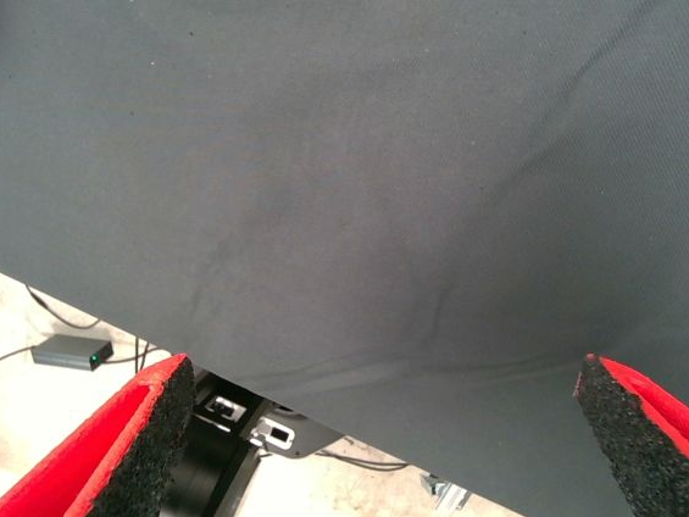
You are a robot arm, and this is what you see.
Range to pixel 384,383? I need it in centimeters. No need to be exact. The camera is 24 centimeters from pixel 384,383.
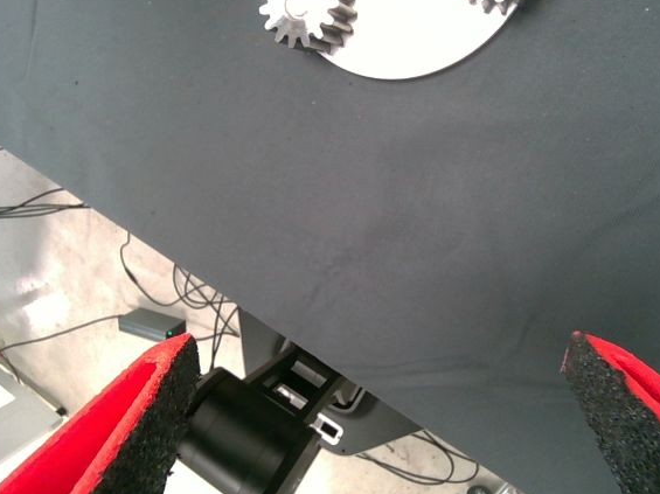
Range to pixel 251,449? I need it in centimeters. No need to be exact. The camera is 55 centimeters from pixel 251,449.
